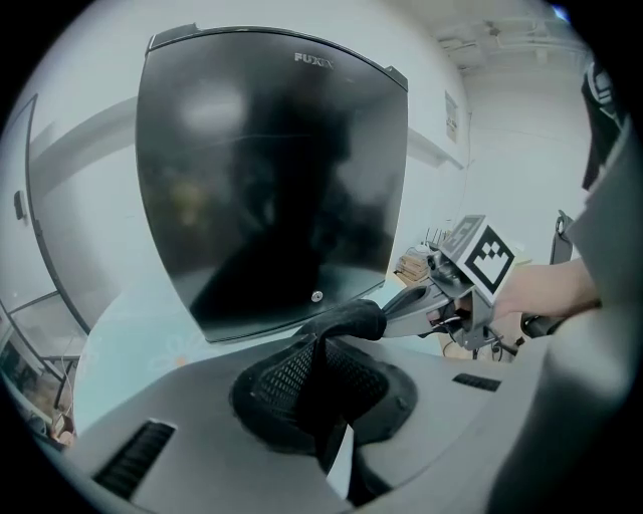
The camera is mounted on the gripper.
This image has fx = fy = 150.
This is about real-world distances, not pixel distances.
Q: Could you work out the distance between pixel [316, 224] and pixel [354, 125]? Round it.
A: approx. 14cm
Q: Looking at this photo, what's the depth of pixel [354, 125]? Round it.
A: approx. 16cm
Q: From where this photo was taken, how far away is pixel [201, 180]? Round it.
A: approx. 12cm
